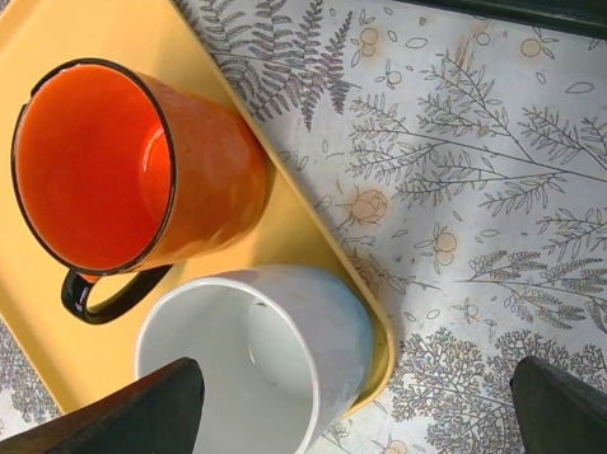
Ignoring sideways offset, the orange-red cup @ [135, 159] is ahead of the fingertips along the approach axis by 6.2 in.
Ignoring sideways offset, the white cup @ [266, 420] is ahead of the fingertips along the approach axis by 2.0 in.
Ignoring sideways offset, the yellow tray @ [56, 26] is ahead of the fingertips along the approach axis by 9.9 in.
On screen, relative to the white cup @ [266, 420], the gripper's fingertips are higher.
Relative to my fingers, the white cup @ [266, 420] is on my left.
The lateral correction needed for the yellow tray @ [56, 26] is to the left.
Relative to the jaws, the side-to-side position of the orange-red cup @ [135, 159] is 4.6 in to the left.
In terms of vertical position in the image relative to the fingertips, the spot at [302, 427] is further down.
